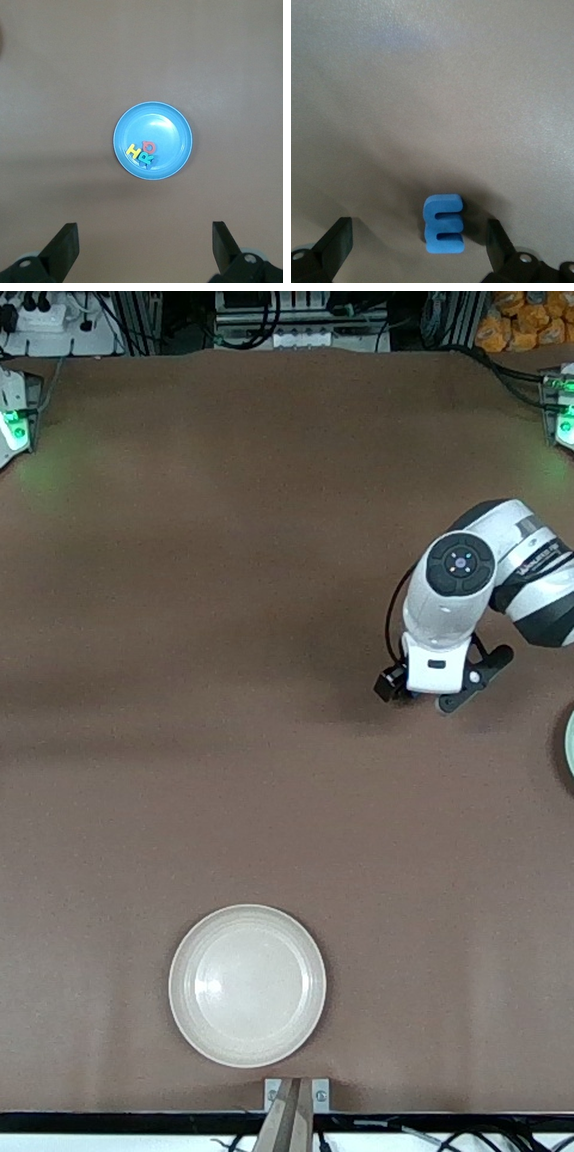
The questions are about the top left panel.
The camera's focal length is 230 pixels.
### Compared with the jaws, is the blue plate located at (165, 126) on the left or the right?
right

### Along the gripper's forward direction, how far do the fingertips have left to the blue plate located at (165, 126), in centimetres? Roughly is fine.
43 centimetres

